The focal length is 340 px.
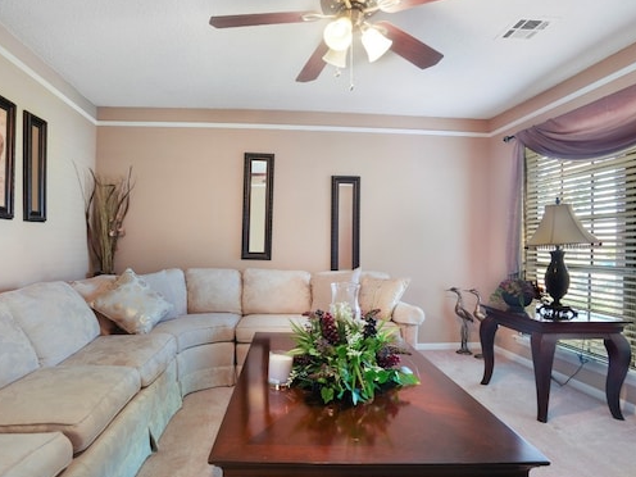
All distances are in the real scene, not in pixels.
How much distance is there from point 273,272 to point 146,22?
2.31m

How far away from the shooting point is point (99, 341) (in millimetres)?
2154

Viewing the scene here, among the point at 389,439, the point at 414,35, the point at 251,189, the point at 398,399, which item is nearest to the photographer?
the point at 389,439

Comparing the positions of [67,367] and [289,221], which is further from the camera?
[289,221]

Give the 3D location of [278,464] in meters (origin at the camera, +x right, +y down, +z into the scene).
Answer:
(-0.12, 0.67, 0.99)

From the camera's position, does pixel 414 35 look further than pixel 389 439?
Yes

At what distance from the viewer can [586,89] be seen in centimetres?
301

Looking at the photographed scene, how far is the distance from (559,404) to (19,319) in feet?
11.7

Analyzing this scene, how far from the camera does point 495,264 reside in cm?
397

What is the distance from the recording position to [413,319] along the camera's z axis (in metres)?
2.90

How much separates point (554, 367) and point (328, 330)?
8.92 feet

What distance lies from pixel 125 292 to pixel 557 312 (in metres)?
3.12

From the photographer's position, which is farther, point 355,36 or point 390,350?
point 355,36

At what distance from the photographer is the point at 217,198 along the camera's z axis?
12.2ft

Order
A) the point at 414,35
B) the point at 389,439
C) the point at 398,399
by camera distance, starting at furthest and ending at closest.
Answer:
1. the point at 414,35
2. the point at 398,399
3. the point at 389,439

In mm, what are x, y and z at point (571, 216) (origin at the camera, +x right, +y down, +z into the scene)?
(1769, -154, 2588)

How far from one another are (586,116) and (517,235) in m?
1.17

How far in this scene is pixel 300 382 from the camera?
1.49m

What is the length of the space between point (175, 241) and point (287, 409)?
111 inches

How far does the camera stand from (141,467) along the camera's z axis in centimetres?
167

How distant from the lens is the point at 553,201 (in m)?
3.36

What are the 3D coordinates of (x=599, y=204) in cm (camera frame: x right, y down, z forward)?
(220, -26, 291)

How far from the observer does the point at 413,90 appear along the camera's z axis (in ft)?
10.9
